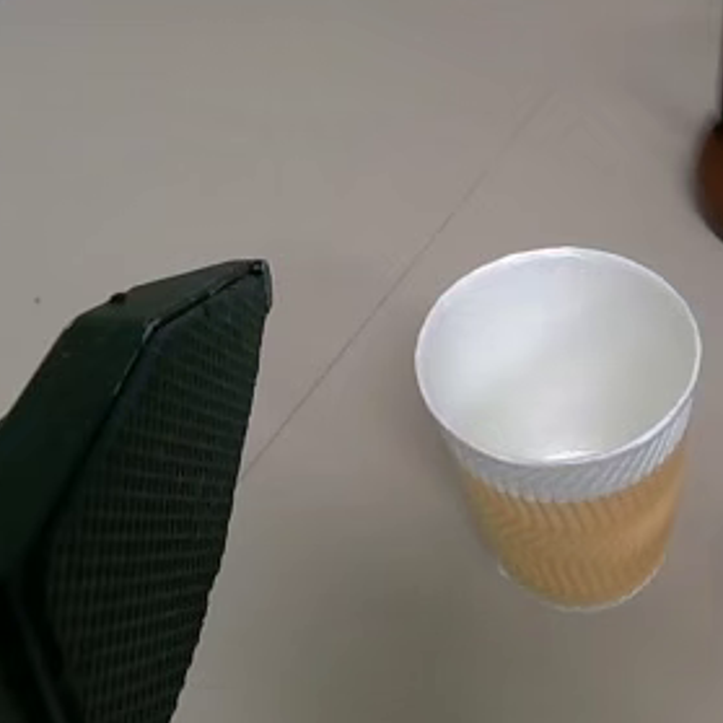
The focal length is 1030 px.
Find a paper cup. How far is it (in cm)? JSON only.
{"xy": [558, 356], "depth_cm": 28.7}
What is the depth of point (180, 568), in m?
0.08
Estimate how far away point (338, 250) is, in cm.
41.8
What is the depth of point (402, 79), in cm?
50.1
